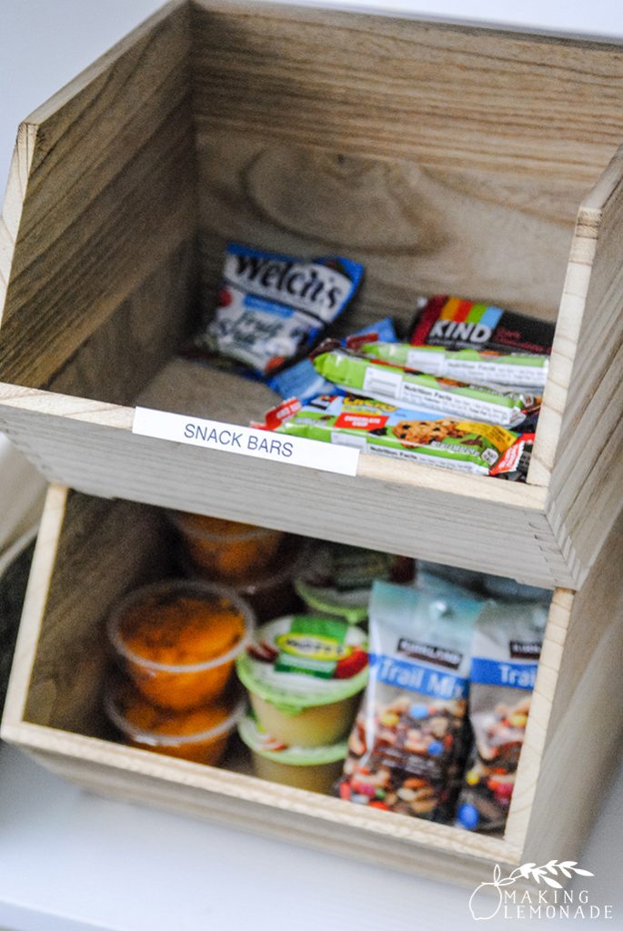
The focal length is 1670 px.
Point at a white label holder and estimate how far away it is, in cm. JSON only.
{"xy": [246, 440], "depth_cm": 82.8}
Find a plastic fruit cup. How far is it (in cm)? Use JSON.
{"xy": [181, 641], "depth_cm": 103.5}
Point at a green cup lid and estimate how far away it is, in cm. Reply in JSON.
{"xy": [305, 662], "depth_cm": 102.6}
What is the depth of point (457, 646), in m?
1.002
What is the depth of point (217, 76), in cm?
106.1
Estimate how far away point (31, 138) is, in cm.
86.3
